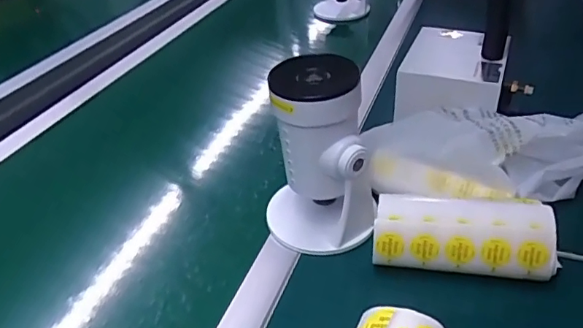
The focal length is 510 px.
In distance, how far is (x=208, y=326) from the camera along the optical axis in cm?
47.8

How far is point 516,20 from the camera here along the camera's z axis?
1.186m

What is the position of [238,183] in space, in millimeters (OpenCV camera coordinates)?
(-65, 24, 635)

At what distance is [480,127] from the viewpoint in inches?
21.27

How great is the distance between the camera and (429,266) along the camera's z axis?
1.586 feet

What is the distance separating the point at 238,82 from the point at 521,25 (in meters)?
0.901

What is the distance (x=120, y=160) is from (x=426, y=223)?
86.0 cm

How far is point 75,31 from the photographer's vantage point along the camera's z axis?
169.8 centimetres

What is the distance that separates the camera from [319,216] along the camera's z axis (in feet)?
1.772

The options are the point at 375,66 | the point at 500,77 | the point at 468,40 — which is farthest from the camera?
the point at 375,66

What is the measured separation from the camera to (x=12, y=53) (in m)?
1.322

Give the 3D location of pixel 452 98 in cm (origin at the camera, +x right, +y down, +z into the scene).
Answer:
(19.7, -7.9, 61.1)

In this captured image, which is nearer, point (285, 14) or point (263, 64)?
point (285, 14)

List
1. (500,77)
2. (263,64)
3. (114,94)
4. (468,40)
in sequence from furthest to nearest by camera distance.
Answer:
(263,64), (114,94), (468,40), (500,77)

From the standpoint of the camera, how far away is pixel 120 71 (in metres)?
1.014

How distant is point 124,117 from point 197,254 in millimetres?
658

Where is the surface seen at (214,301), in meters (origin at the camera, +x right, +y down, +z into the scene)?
(-0.072, 0.130, 0.492)

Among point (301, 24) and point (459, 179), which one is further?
point (301, 24)

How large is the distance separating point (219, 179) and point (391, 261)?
0.835ft

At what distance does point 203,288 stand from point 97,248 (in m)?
0.794

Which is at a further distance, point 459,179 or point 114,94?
point 114,94

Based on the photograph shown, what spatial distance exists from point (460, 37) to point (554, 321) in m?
0.385

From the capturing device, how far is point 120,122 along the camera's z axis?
1109mm
